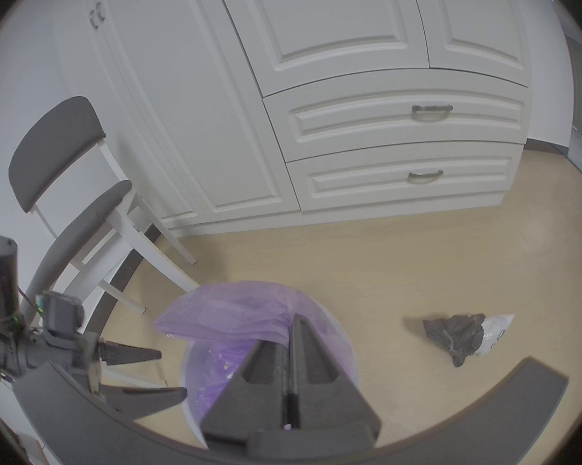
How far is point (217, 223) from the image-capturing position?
72.8cm

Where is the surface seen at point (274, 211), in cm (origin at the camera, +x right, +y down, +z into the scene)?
(-5.8, -7.4, 62.0)

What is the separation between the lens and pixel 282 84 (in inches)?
12.51

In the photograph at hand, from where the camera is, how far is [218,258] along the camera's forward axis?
2.212 ft

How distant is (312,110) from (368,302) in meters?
0.487

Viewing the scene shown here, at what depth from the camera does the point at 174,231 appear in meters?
0.842

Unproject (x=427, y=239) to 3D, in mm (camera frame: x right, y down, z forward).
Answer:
(422, 24, 456)

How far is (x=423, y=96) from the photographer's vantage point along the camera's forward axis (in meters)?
0.270

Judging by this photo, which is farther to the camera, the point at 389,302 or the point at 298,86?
the point at 389,302

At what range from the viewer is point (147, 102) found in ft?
1.139

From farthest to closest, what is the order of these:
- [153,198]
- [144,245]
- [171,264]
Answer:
[153,198] → [171,264] → [144,245]

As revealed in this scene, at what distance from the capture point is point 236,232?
757mm

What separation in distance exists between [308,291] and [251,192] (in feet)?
1.195

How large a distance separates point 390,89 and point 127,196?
65.9cm

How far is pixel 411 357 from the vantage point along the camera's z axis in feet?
0.917

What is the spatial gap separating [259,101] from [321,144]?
0.622ft

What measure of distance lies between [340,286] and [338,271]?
0.158ft

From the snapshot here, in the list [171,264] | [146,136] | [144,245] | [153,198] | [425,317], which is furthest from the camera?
[153,198]

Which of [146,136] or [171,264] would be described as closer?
[171,264]

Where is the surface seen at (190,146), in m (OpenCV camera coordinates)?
(-0.315, -0.269, 0.460)

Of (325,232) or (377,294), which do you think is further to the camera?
(325,232)

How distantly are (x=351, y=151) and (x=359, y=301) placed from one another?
38.7cm

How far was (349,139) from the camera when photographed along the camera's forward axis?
39.2 cm
